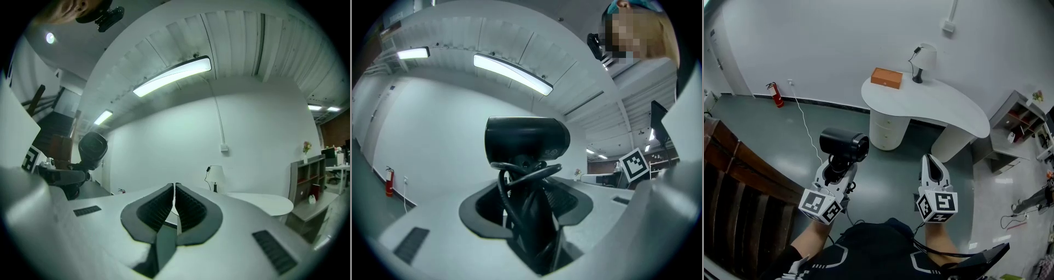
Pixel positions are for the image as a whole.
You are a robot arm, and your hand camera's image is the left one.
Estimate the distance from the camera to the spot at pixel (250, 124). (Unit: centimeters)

approx. 87 cm

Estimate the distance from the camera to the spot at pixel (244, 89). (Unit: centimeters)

approx. 96 cm

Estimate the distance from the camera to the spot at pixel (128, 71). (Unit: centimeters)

approx. 103 cm

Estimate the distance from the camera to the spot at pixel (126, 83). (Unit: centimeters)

approx. 125 cm

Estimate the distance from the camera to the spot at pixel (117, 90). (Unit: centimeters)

approx. 137 cm

